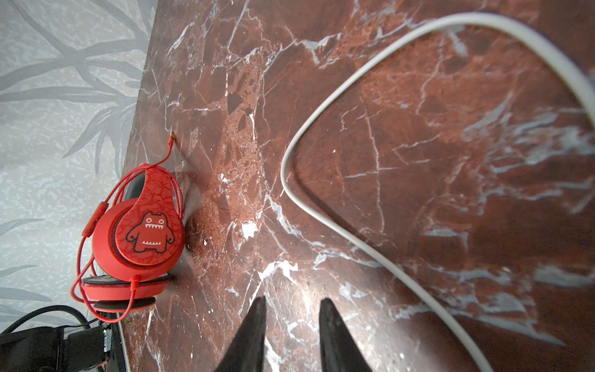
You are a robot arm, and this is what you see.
* **the red headphones @ (137, 231) offset from the gripper tips along pointing direction (millimetres):** 109
* **jaw tips to the earcup @ (104, 288) forward along the approach axis (millimetres):** 88
* **lateral gap from the fingertips to the red headphones @ (137, 231) (millimetres):** left 150
* **required lateral move for the earcup @ (104, 288):** left
